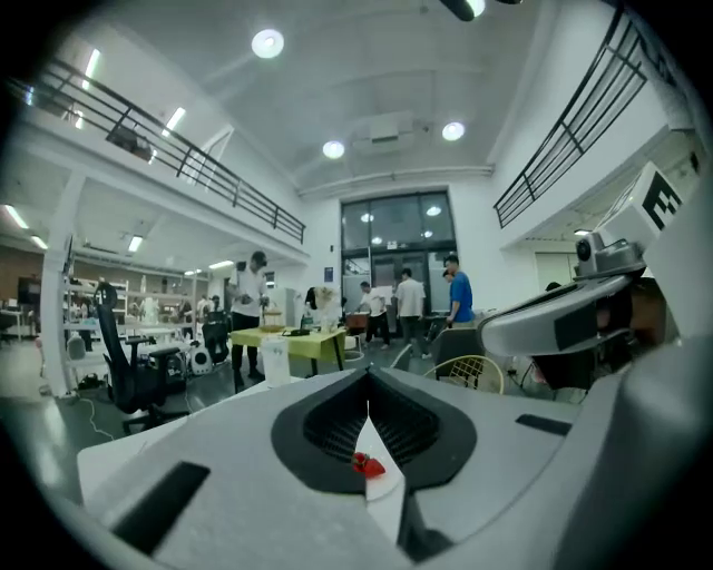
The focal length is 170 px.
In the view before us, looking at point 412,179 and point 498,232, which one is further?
point 412,179

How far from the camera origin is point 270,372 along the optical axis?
0.470 m

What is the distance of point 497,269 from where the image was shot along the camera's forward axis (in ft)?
12.614

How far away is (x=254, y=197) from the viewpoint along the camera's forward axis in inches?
132.03

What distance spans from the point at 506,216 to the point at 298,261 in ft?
19.887

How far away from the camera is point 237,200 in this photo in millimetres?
2965

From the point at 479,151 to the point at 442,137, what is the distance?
4.001 ft

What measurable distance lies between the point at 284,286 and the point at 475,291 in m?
5.805

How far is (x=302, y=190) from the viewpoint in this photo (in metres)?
5.203

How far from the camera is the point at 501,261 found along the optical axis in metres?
3.819

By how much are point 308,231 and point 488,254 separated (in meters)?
5.589

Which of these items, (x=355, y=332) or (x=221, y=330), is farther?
(x=355, y=332)

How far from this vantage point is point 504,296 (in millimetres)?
3726

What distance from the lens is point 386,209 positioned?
521.6 cm

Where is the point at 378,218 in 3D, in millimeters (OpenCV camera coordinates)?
(528, -2137, 5237)

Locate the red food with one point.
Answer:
[370,465]

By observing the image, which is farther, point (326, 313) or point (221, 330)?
point (326, 313)

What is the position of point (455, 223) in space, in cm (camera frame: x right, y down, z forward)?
(264.3, -174.6, 428.1)
